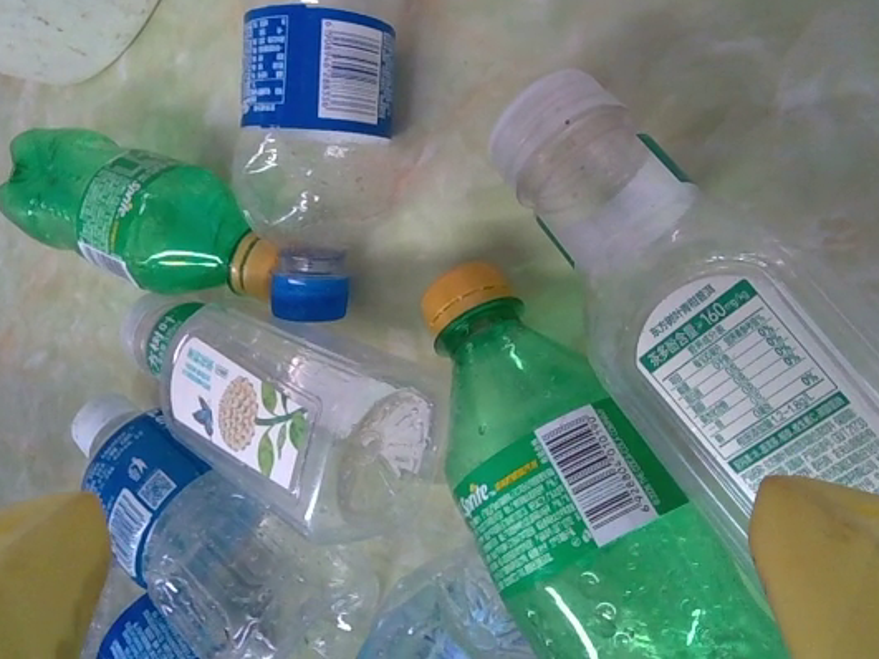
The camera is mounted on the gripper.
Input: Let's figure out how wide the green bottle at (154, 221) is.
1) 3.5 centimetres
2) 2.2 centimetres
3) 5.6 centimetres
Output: 3
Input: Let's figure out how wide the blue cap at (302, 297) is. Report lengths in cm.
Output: 1.8 centimetres.
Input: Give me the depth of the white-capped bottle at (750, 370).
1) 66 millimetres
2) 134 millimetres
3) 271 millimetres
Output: 2
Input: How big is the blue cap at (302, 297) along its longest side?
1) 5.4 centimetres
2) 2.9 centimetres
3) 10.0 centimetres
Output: 2
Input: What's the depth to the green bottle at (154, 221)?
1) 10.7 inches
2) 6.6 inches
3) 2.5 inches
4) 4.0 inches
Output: 1
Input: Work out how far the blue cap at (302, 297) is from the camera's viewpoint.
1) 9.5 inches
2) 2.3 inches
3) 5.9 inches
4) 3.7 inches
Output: 1
